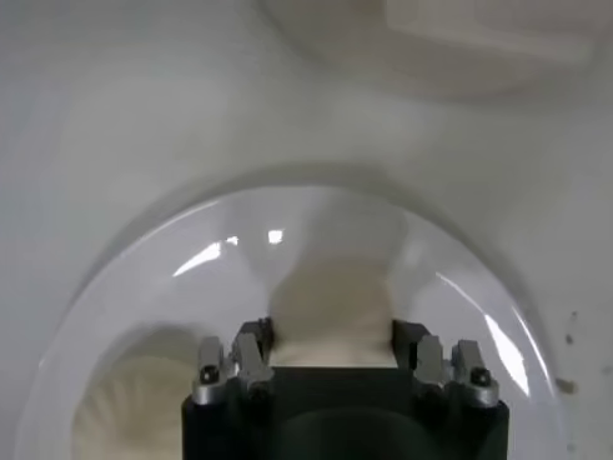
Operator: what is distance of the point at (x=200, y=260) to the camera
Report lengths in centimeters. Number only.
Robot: 25
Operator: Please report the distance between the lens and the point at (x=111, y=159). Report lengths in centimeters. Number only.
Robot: 28
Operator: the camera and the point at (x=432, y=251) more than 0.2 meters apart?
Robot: yes
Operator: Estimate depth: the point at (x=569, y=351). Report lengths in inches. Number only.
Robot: 10
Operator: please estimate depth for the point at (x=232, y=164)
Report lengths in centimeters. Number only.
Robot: 28
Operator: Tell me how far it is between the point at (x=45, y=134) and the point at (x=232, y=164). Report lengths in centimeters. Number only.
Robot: 13
